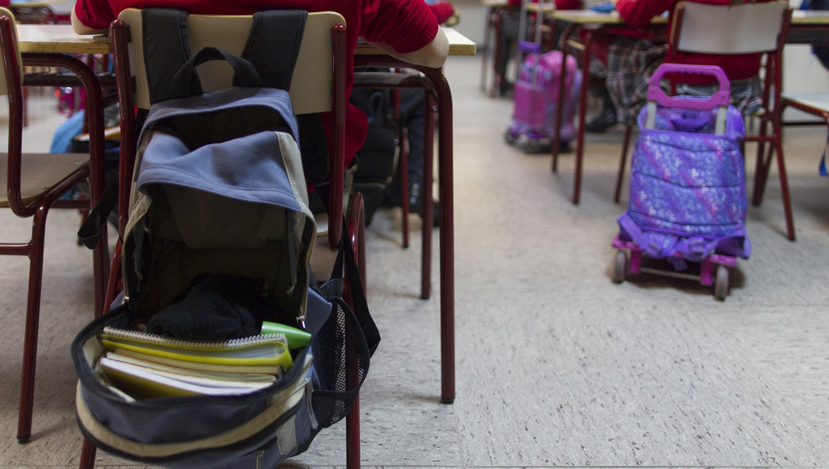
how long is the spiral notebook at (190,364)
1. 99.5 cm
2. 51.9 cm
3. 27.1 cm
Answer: 3
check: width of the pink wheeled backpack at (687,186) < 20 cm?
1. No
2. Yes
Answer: 1
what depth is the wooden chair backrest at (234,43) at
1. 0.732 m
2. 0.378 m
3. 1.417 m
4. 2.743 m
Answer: 3
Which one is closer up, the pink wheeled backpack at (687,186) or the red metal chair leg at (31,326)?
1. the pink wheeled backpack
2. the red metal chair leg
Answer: 2
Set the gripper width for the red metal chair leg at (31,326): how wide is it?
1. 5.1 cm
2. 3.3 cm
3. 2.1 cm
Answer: 3
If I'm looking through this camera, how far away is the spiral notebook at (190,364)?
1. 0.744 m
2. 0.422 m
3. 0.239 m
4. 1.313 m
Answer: 4
